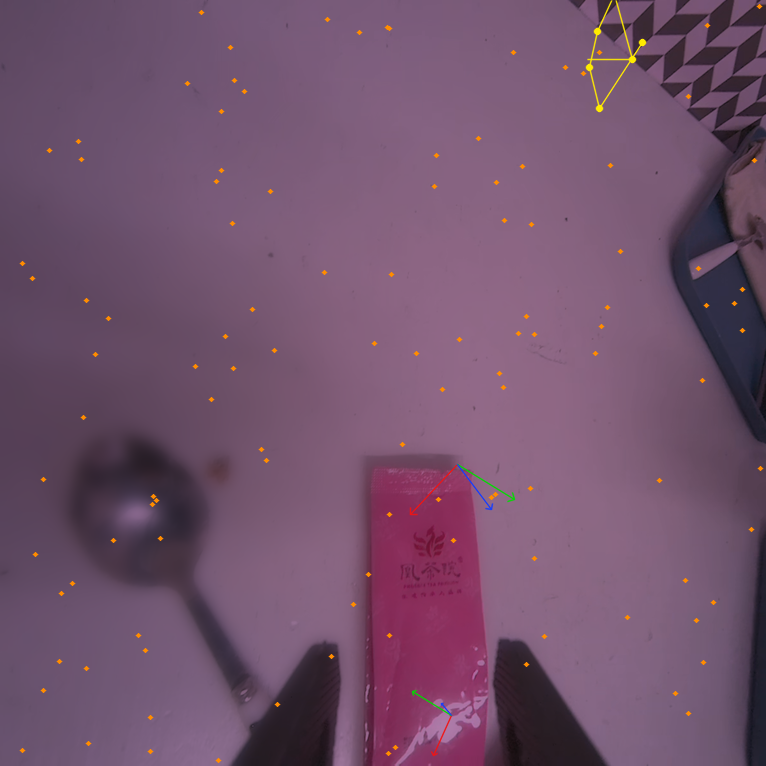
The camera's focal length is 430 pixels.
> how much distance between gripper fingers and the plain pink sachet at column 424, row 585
Approx. 11.3 cm
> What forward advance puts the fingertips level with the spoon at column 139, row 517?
Approx. 5.0 cm
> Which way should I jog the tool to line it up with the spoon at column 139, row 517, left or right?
Left
